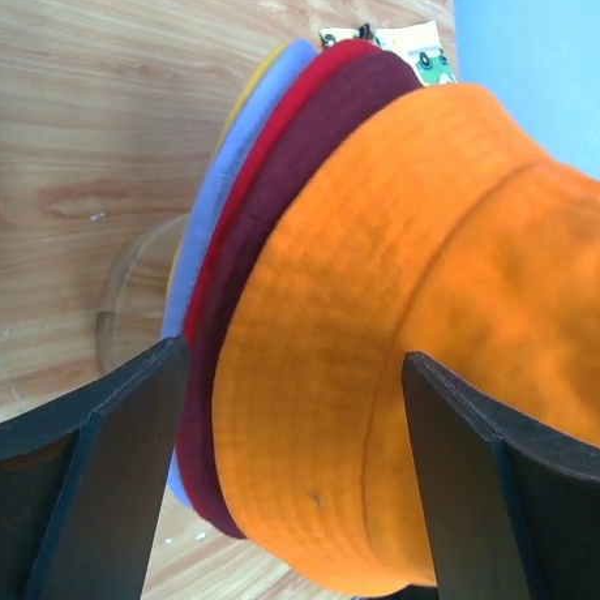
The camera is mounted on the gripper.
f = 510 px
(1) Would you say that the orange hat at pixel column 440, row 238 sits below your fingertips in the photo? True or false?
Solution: False.
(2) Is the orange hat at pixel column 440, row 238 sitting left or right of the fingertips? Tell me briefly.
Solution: Should be right.
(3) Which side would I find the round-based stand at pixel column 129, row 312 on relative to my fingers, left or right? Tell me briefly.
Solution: Left!
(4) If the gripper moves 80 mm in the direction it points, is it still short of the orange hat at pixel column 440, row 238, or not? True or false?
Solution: false
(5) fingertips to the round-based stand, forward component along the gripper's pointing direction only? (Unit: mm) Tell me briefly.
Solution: 91 mm in the pointing direction.
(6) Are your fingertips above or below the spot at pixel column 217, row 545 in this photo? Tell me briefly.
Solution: The fingertips appear above the spot at pixel column 217, row 545 in the photo.
